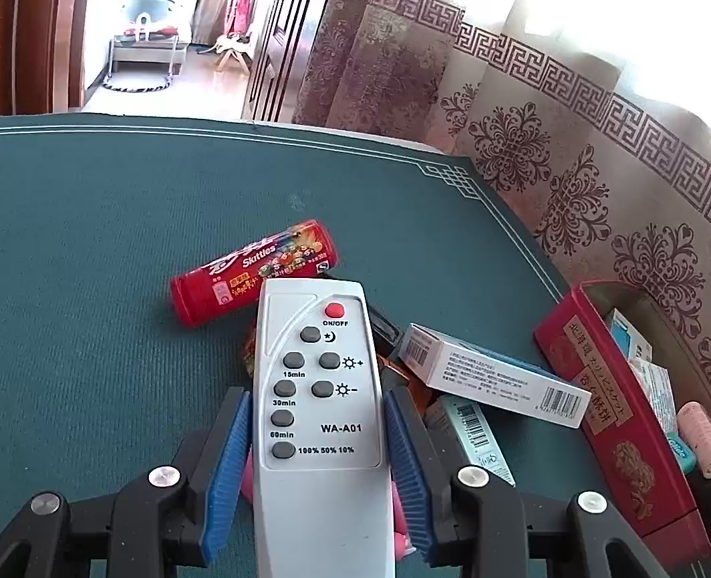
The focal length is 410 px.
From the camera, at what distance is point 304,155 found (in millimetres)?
405

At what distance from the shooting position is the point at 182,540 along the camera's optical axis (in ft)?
0.196

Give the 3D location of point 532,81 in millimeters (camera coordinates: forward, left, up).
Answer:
(438, -230, 260)

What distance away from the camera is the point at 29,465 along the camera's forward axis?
129 mm

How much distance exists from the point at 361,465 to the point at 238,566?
0.300 ft

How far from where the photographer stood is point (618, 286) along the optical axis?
1.143ft

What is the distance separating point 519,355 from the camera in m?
0.303

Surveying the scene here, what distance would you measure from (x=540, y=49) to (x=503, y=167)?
0.573 feet

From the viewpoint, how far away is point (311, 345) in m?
0.126

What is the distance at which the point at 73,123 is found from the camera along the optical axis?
0.317 metres

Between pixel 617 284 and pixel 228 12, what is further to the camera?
pixel 228 12

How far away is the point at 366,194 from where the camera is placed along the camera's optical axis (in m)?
0.390

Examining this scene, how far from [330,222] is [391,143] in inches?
9.14

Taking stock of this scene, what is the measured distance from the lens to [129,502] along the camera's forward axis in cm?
6.3

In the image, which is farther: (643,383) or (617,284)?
(617,284)

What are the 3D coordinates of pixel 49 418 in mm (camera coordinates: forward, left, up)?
(149, 145, -62)

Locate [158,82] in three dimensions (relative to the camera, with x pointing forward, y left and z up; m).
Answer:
(2.552, 1.448, 1.574)

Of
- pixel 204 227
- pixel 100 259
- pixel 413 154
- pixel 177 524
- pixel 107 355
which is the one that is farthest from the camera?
pixel 413 154

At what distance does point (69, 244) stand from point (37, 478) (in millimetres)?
158

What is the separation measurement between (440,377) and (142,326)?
16.2 cm

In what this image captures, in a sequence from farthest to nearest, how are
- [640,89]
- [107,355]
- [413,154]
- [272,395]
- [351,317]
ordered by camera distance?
[413,154]
[640,89]
[107,355]
[351,317]
[272,395]

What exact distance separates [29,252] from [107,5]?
116.68 inches

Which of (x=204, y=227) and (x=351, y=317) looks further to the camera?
(x=204, y=227)
